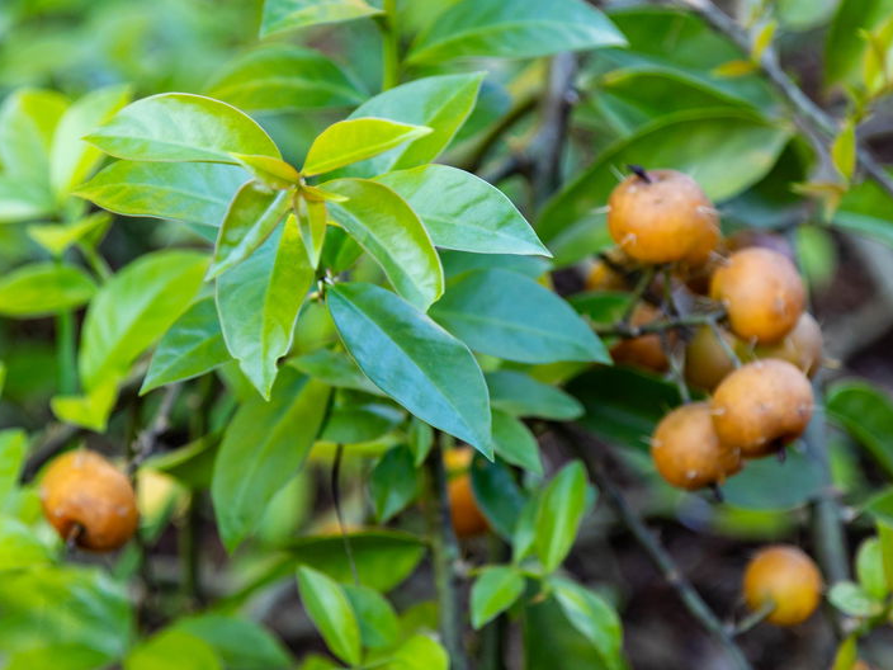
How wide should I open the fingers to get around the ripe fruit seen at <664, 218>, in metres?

0.022 metres

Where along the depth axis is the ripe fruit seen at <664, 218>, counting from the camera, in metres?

0.363 metres

